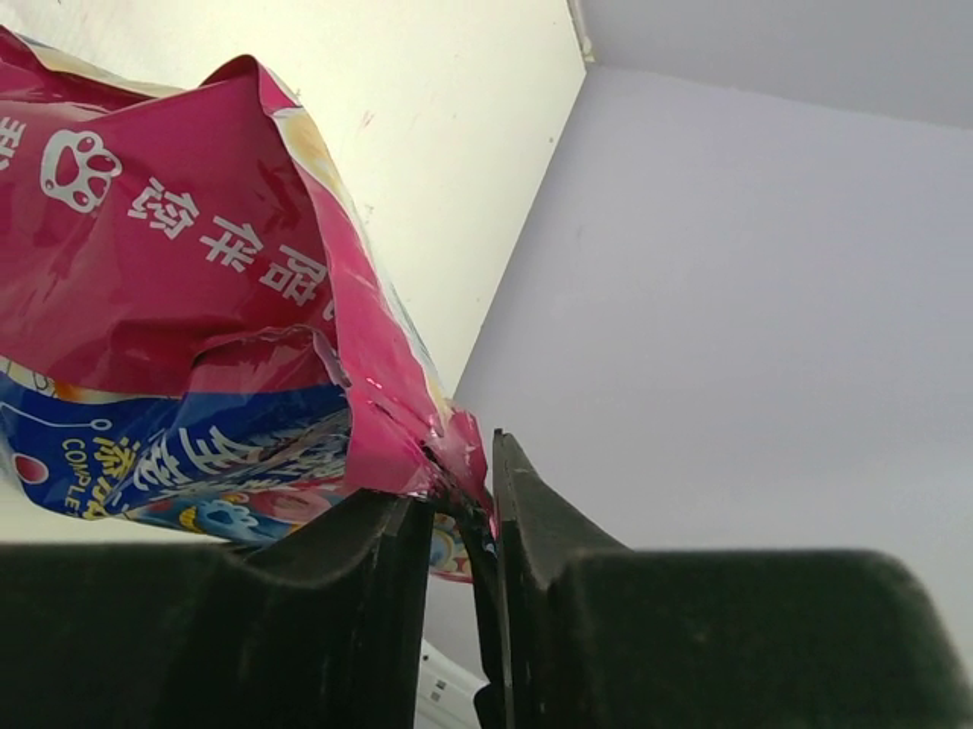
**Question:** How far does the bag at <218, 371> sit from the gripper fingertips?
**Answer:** 6.4 cm

